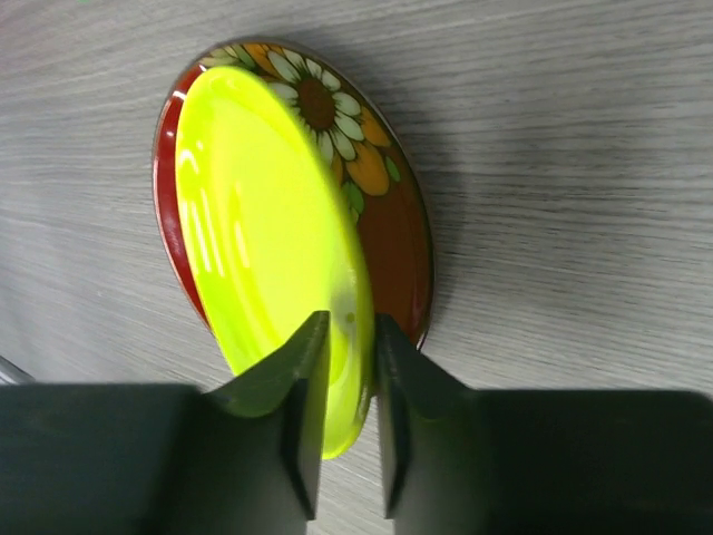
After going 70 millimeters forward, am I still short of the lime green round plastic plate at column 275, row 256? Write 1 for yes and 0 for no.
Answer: 0
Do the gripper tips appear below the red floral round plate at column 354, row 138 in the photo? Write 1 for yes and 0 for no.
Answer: 1
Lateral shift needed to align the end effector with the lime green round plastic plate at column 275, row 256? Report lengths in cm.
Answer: 3.3 centimeters to the left
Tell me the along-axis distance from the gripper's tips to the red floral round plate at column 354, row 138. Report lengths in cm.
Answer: roughly 3.0 centimeters
